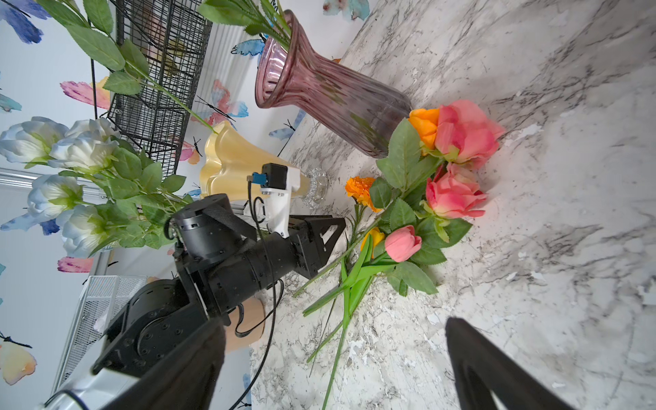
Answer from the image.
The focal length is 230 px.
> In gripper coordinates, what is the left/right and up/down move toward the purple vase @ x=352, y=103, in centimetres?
2.6 centimetres to the right, then 6.3 centimetres up
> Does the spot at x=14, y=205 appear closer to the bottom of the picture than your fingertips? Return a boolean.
false
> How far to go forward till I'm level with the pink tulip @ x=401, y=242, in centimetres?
about 16.9 centimetres
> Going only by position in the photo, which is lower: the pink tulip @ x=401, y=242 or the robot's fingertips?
the robot's fingertips
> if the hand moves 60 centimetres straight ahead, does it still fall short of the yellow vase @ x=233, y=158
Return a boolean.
false
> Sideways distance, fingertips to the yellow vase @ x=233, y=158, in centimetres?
15.7 centimetres to the left
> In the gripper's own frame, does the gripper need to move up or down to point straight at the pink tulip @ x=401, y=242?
down
